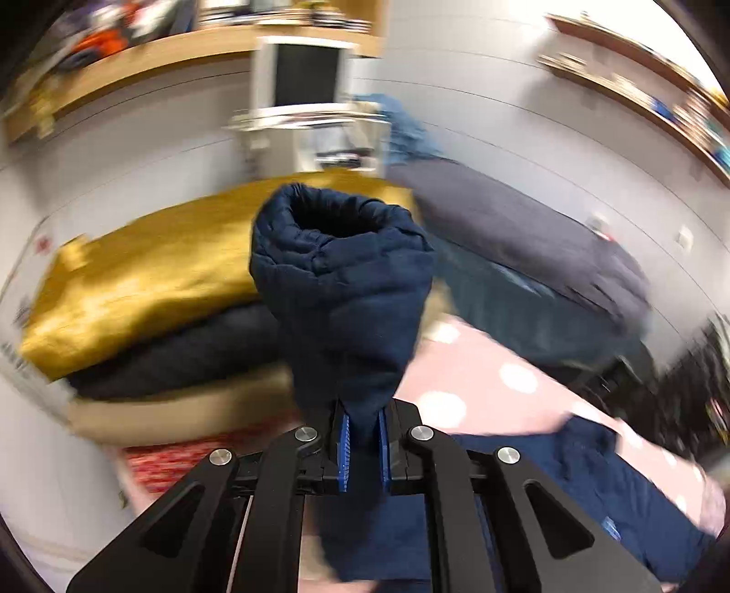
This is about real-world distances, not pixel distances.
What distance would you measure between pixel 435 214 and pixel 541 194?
2.575 ft

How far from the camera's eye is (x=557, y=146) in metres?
1.061

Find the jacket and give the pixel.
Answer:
(592, 496)

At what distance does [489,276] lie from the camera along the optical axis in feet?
3.371

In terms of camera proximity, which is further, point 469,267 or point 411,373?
point 469,267

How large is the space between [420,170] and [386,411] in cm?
152.8

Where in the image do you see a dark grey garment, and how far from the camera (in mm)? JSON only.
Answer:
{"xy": [524, 228], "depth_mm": 1002}

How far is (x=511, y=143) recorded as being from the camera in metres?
1.281

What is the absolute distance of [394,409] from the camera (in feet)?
0.313

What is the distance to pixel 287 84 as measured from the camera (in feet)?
2.340

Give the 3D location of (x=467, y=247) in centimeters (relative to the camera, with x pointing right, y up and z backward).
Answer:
(41.8, 24.4, -105.6)

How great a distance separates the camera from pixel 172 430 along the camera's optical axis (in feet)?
0.872

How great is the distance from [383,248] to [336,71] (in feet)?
3.578

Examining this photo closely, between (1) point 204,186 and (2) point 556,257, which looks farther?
(1) point 204,186

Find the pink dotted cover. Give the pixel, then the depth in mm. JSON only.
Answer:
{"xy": [483, 387], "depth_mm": 491}

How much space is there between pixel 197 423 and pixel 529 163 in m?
1.803

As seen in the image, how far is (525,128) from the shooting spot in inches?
45.76

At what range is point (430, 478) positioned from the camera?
0.062 meters

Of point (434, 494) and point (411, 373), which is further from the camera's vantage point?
point (411, 373)

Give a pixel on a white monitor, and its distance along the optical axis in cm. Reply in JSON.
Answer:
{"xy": [300, 77], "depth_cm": 71.6}

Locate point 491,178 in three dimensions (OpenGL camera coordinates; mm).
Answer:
(791, 806, -1482)
